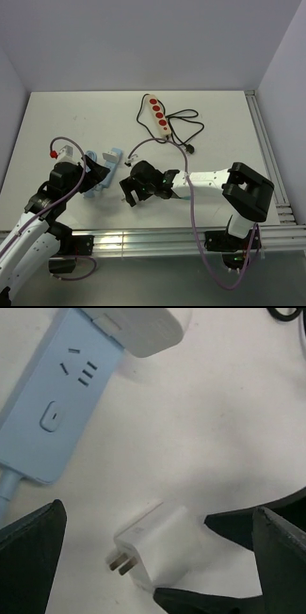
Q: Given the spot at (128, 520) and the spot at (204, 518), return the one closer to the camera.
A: The spot at (128, 520)
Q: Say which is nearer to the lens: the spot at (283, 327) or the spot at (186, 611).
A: The spot at (186, 611)
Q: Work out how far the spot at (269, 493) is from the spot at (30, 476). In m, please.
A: Around 0.284 m
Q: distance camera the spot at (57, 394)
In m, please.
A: Around 0.225 m
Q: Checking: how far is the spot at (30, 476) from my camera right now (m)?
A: Around 0.217 m
